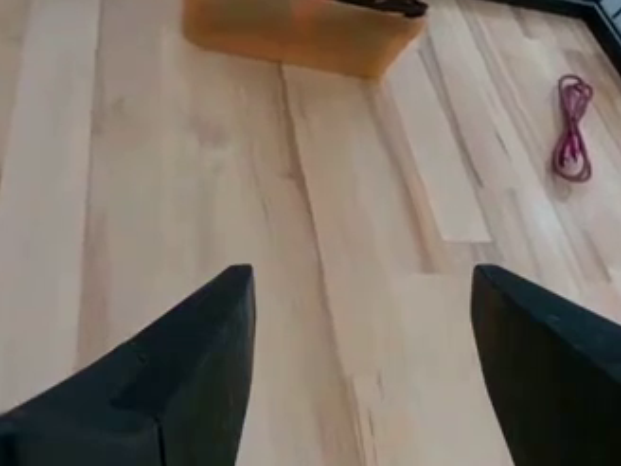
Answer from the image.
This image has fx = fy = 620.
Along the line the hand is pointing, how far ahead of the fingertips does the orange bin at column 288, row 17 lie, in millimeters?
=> 360
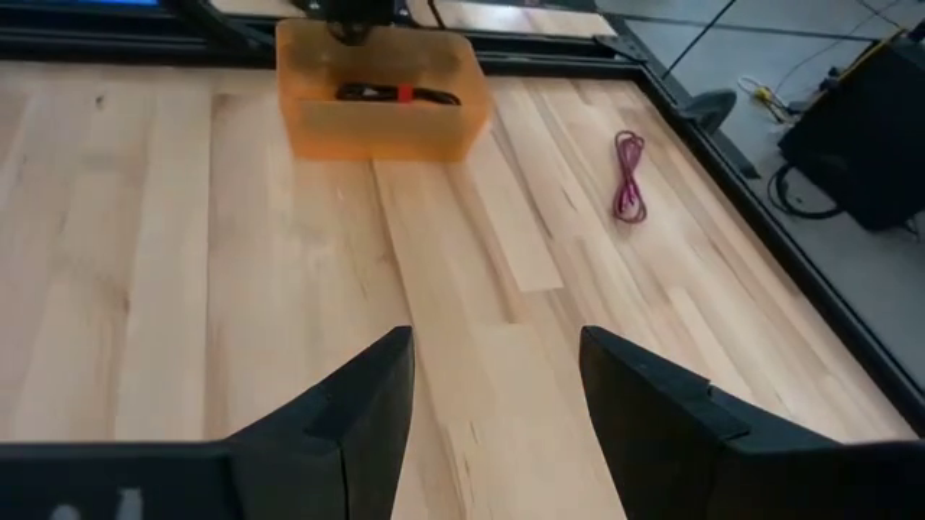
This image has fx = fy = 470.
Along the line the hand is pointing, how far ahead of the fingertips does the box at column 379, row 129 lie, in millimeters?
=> 324
